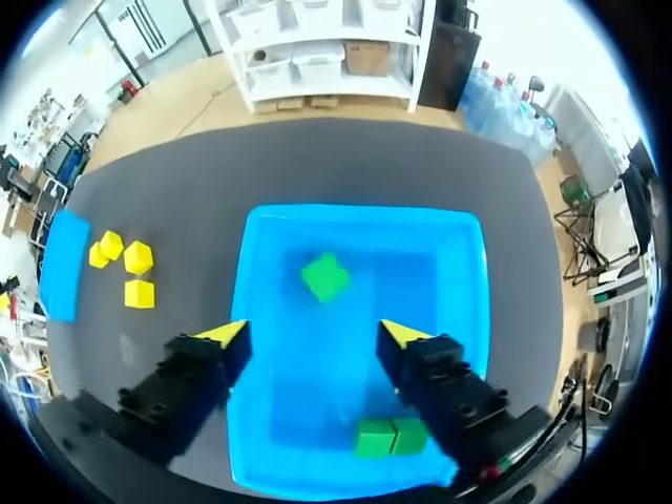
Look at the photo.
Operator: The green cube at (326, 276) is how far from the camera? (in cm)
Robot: The green cube at (326, 276) sits about 17.0 centimeters away.
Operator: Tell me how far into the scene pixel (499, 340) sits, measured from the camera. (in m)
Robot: I'd say 0.163 meters.
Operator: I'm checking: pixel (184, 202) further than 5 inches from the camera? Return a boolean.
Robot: true
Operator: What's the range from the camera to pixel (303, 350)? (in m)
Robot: Estimated at 0.179 meters.
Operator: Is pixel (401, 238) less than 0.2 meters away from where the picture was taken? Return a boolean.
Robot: true
